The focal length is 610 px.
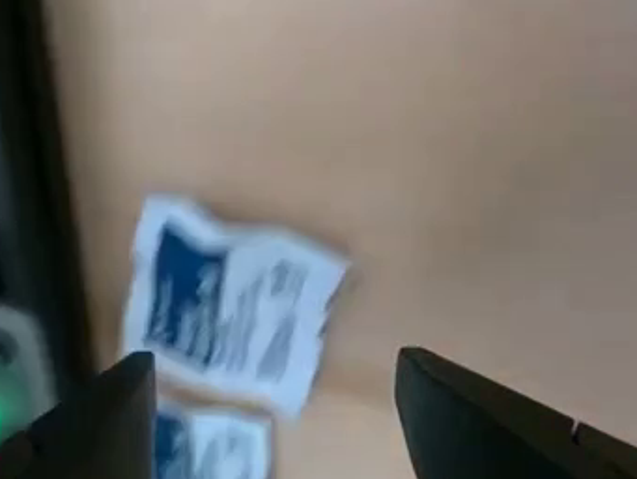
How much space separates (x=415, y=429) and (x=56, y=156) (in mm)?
87

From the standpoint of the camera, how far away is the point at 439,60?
0.341 ft

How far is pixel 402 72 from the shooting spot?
0.106 metres

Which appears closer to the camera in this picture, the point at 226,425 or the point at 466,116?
the point at 466,116

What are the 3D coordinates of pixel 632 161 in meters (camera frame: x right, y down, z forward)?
(0.049, -0.012, 0.105)

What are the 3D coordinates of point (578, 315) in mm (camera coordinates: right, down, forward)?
(47, 14, 119)

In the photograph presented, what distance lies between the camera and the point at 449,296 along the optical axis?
12.3 cm

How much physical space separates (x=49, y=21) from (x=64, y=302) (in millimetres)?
61

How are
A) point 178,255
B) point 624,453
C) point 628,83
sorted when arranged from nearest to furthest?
point 624,453 → point 628,83 → point 178,255

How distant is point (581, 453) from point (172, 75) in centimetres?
9.0

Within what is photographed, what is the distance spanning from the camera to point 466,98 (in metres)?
0.106

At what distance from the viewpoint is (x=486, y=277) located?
12.0cm

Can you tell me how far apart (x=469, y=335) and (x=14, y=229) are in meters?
0.094

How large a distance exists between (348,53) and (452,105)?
20 mm

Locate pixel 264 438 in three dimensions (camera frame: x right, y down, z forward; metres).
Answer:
(-0.014, 0.050, 0.151)

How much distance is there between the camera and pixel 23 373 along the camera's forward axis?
131mm

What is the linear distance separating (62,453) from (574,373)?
0.099 metres

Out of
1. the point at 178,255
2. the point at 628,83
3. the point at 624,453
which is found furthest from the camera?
the point at 178,255

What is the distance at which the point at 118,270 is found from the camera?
138mm

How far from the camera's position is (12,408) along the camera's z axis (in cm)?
14.5

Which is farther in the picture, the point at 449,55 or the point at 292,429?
the point at 292,429

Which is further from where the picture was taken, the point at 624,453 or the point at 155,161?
the point at 155,161

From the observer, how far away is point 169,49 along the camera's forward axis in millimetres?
113
